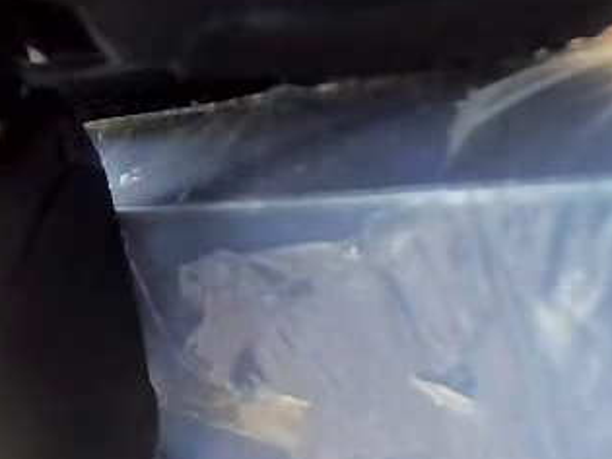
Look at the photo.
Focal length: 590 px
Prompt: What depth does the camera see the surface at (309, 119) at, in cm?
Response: It's about 7.5cm away.

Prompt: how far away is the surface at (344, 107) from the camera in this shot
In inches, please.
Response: Estimated at 2.9in.

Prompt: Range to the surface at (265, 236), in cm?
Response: Roughly 6.9cm.

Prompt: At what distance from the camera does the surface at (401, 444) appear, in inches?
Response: The surface at (401, 444) sits about 3.2in away.

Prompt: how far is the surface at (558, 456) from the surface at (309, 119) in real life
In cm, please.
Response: About 5.0cm, straight-line.

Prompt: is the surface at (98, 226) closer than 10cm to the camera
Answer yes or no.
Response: Yes.

